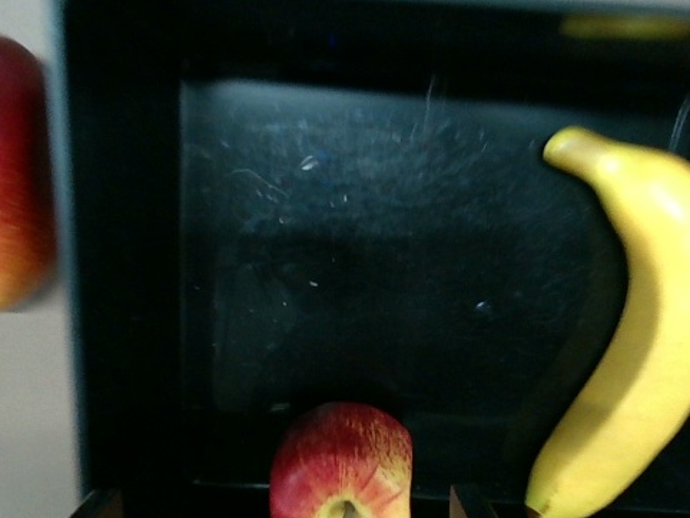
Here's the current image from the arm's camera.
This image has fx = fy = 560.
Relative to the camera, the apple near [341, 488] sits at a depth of 22.5 centimeters.
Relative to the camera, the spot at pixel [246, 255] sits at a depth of 26.7 centimeters.
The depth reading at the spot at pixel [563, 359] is 28.2 centimeters.
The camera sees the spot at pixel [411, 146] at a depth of 25.7 centimeters.
